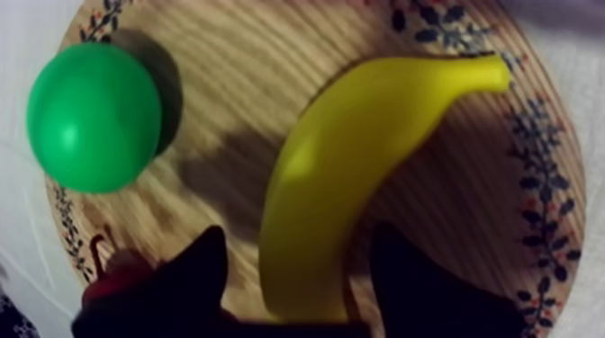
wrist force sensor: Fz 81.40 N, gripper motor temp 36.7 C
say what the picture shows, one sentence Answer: A dark two-fingered gripper is over a round wooden board with a patterned rim, holding a yellow banana, a green ball-like object and a partly hidden red item with a curved stem.
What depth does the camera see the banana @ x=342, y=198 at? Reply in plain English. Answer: Estimated at 10.6 centimeters.
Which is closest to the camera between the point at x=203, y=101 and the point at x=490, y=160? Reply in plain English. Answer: the point at x=490, y=160
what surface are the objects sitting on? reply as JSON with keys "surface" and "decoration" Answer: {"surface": "round wooden board", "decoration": "dark leafy floral pattern around the rim"}
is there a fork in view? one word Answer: No
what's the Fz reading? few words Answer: 81.40 N
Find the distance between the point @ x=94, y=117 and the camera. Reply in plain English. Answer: The point @ x=94, y=117 sits about 10.6 centimeters away.
